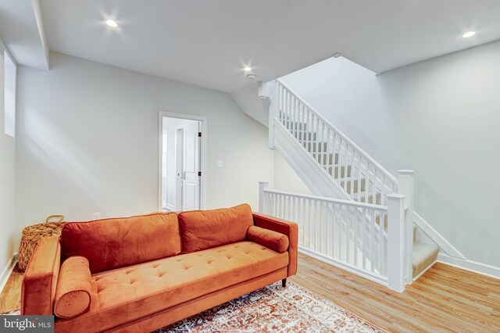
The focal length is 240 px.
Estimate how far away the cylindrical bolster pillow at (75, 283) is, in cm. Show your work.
Edge pixels: (77, 256), (70, 318)
Real size ≈ 34.6 cm
Apparent size = √((77 - 70)² + (318 - 256)²) = 62 px
Distance from the camera = focal length · real size / apparent size = 240 · 34.6 / 62 = 133.9 cm
